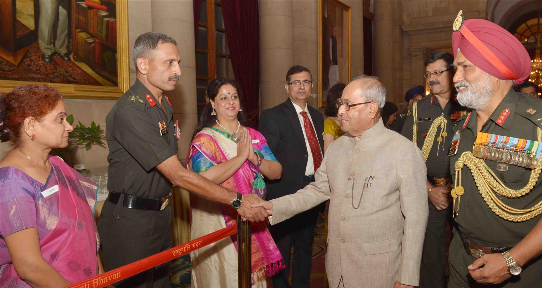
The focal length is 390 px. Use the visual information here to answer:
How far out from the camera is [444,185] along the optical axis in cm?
292

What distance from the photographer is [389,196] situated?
6.28 feet

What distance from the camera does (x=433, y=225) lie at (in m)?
2.97

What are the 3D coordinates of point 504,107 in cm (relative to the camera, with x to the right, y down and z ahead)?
(104, -16, 171)

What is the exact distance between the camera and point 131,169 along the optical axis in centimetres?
215

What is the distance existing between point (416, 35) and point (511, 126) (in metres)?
12.3

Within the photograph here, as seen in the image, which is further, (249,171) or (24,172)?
(249,171)

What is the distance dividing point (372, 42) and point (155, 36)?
11.4 metres

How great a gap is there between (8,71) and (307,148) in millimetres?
2804

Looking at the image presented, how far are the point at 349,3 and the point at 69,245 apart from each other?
9301 mm

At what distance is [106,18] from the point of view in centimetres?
432

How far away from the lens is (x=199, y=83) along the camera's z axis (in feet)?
20.9

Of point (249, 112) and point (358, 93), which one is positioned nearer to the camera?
point (358, 93)

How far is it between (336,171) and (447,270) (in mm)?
2605

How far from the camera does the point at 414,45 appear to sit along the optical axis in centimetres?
1286

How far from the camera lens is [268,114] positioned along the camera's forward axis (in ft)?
11.1

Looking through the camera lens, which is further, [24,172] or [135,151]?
[135,151]

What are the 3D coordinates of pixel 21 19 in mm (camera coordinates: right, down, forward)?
(-2338, -1162, 3613)

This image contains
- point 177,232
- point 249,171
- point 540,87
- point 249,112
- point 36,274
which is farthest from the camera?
point 540,87

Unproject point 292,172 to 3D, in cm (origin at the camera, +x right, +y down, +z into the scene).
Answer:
(18, 25, 330)

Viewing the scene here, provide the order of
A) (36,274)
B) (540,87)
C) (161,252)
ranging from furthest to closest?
(540,87), (161,252), (36,274)

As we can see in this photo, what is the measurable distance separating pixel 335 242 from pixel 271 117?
5.07 feet

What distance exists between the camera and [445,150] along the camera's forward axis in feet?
9.57
